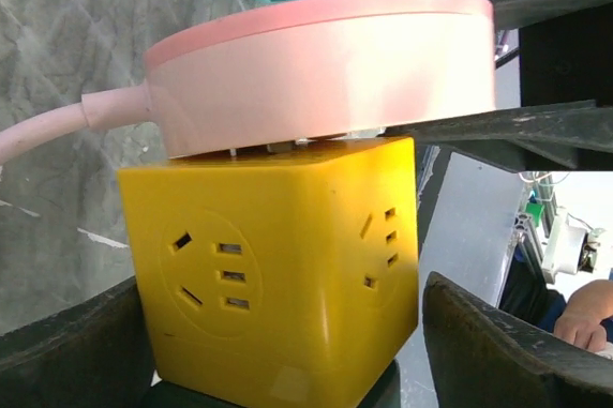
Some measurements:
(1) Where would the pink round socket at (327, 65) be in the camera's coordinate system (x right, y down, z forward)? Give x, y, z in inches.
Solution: (0.1, -1.3, 3.8)
